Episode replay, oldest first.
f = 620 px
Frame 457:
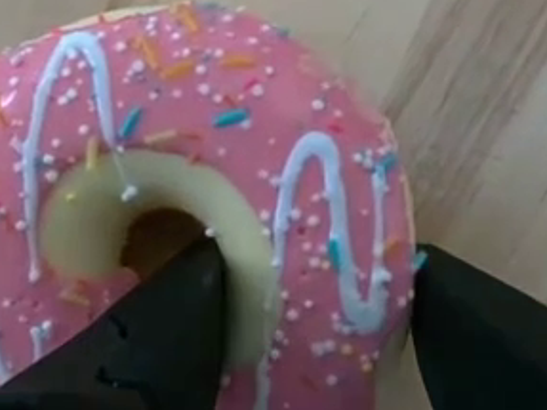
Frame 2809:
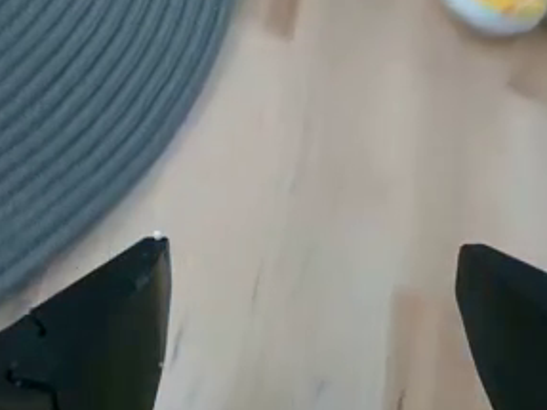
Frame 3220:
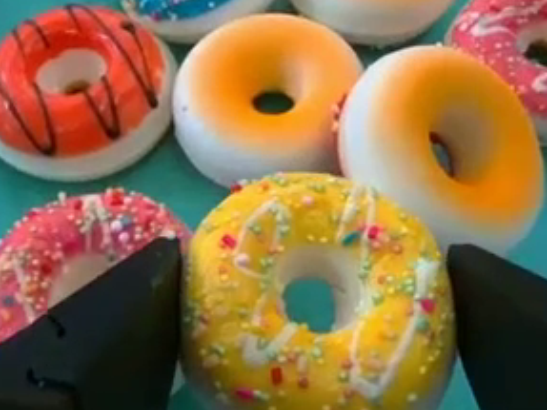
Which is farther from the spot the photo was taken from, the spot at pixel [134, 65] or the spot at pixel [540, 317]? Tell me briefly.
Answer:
Farther: the spot at pixel [134, 65]
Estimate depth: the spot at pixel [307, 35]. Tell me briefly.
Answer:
About 5.9 inches from the camera.
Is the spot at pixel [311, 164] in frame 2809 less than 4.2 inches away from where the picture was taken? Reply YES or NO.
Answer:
NO
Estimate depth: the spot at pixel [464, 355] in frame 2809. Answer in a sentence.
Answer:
Its depth is about 7.4 inches.
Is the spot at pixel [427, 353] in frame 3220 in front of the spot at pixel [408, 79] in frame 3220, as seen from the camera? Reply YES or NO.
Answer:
YES
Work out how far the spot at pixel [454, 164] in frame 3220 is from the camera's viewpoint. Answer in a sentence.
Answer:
I'd estimate 5.2 inches.
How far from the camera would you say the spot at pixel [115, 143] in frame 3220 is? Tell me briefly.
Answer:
Approximately 5.6 inches.
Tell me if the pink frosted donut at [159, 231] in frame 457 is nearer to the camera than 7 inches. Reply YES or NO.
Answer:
YES
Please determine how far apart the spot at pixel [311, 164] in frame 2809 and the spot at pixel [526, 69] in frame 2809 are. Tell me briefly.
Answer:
Looks like 4.4 inches.
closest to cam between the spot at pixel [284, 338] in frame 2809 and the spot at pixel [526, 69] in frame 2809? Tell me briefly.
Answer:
The spot at pixel [284, 338] in frame 2809, I think.
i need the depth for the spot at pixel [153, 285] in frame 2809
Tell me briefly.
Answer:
Estimated at 3.5 inches.
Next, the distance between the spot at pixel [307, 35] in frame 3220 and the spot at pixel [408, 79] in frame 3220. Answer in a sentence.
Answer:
It's about 1.4 inches.
